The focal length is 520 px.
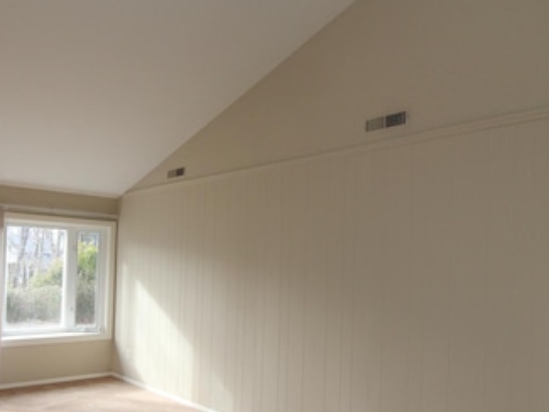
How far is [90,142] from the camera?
5.22 metres

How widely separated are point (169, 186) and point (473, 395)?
3739 mm

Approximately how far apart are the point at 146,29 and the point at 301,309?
8.09 feet

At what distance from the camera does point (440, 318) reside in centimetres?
345

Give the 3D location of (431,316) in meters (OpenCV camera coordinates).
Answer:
(0.99, 0.72, 3.48)

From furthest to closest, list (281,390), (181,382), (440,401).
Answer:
(181,382) > (281,390) > (440,401)

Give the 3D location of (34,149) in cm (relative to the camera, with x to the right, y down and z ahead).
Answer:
(-242, -57, 509)

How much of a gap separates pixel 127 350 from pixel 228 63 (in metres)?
3.64

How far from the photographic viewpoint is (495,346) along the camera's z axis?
3211 mm

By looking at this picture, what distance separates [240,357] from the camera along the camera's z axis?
4.71m

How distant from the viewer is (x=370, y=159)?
3.95 metres

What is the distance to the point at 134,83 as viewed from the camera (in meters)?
4.53

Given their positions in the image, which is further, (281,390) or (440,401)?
(281,390)

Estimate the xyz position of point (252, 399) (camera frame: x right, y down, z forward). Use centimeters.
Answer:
(-20, 173, 454)

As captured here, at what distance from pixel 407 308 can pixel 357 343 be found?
48 centimetres

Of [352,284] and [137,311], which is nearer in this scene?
[352,284]

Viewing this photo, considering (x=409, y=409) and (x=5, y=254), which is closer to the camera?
(x=409, y=409)

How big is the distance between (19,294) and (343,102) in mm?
4266

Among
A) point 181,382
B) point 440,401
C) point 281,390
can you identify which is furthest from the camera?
point 181,382

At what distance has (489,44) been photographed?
3492 mm

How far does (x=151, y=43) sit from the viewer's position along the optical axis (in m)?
4.12

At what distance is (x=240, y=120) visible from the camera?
5.07 metres

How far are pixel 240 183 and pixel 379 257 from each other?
5.41 ft
